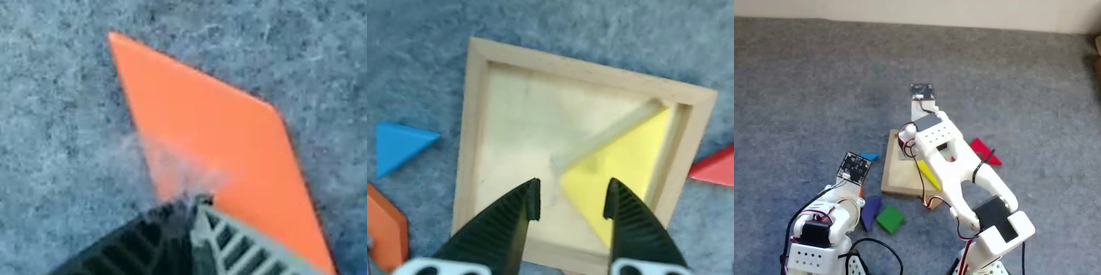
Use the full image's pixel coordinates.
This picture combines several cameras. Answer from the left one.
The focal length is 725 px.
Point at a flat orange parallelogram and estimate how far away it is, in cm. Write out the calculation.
Pixel: (221, 137)
Endpoints: (206, 186), (253, 97)
Size in the image = sqrt((253 - 206)^2 + (186 - 97)^2) = 101 px
Physical size ≈ 1.8 cm
Depth = focal length * physical size / size in the image = 725 * 1.8 / 101 = 12.9 cm
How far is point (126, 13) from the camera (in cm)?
14.2
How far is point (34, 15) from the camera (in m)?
0.145
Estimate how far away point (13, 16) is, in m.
0.146
